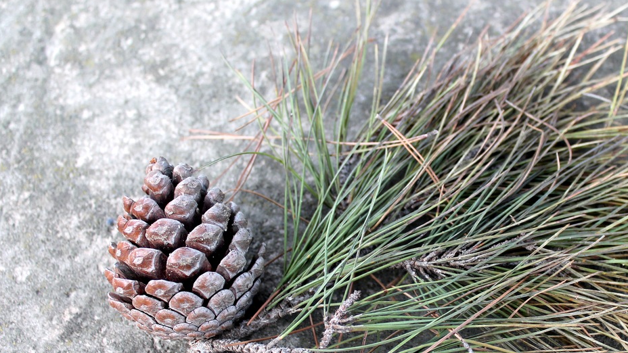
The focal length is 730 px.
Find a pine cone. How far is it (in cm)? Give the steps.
Pixel: (182, 257)
Edges: (164, 158), (193, 338)
Span in the image = √((193 − 164)² + (338 − 158)²) = 182 px
Actual span ≈ 9.3 cm
Depth = focal length × actual span ÷ span in the image = 730 × 9.3 ÷ 182 = 37.3 cm
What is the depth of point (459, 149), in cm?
42.3
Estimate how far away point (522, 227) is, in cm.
39.3
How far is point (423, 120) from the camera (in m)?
0.419
